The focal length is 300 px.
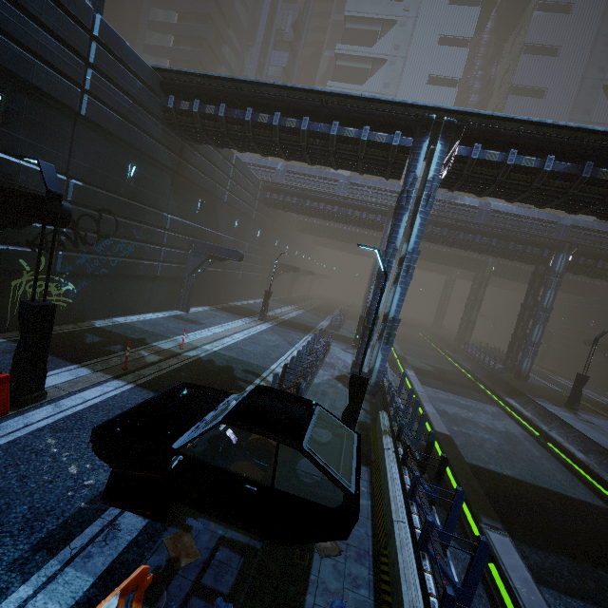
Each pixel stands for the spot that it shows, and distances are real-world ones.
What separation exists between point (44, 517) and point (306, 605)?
424 cm

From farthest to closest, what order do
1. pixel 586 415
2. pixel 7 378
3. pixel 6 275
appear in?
1. pixel 586 415
2. pixel 6 275
3. pixel 7 378

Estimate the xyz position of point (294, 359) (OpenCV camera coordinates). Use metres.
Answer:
(-0.36, 2.24, 12.23)

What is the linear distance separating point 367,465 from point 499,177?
12.1m

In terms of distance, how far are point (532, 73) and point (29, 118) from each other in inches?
2495

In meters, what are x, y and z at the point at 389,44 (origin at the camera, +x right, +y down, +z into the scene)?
(14.03, -42.41, 49.62)

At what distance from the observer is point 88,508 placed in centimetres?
507

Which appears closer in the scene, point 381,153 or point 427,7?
point 381,153

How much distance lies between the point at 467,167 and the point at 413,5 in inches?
2230

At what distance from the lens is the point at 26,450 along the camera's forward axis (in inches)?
234

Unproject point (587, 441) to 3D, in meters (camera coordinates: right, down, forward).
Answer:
(14.45, 7.00, 15.49)

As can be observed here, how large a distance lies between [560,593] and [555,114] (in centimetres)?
6122

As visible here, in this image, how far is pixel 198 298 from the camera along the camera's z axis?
23.4 meters

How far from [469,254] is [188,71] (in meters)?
37.7

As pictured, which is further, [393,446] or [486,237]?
[486,237]

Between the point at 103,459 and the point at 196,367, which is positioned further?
the point at 196,367

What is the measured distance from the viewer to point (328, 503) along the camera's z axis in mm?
3914

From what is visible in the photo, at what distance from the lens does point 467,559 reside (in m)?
7.25

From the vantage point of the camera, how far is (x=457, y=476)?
9523 mm

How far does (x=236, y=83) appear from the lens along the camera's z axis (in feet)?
44.8

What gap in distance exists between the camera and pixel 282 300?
41875 millimetres

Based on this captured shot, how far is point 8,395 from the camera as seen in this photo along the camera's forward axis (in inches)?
264

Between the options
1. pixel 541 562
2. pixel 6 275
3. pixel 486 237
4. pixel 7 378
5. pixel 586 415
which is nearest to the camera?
pixel 7 378
